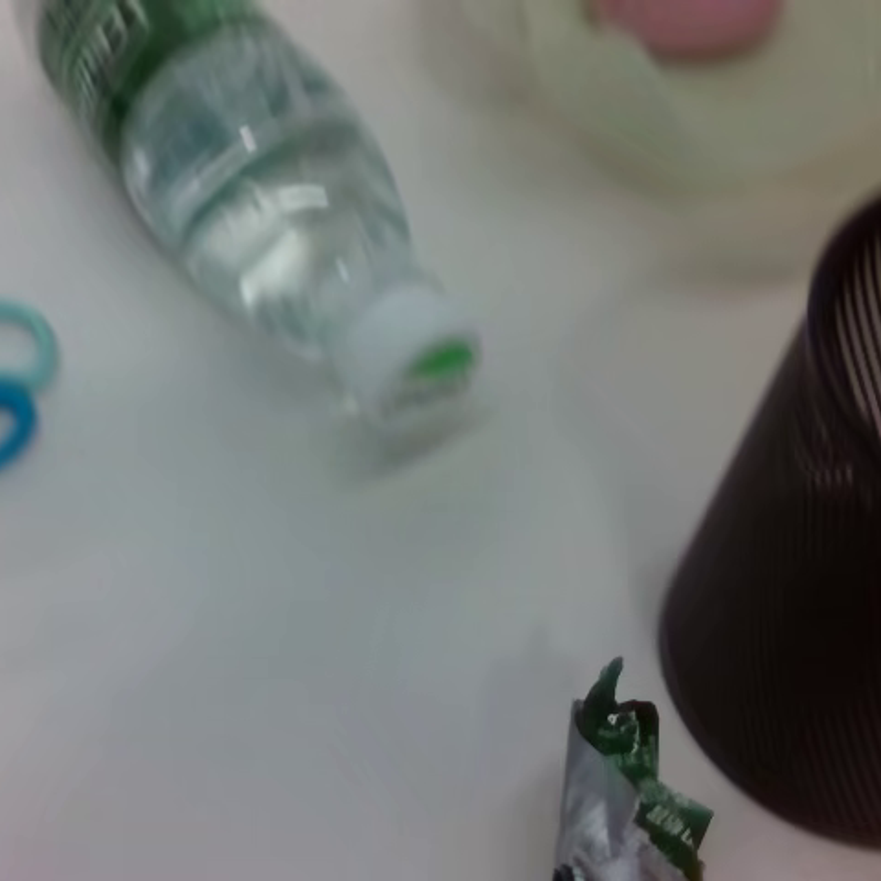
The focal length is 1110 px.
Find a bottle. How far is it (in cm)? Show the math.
Position in the image: (257, 175)
Edges: (170, 248), (359, 121)
Size in pixels = √((359 − 170)² + (248 − 121)²) = 228 px
Real size ≈ 5.6 cm
Distance = focal length × real size / size in pixels = 1110 × 5.6 / 228 = 27.3 cm
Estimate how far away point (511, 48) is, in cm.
35.6
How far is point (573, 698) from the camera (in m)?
0.24
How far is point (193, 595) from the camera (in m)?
0.26
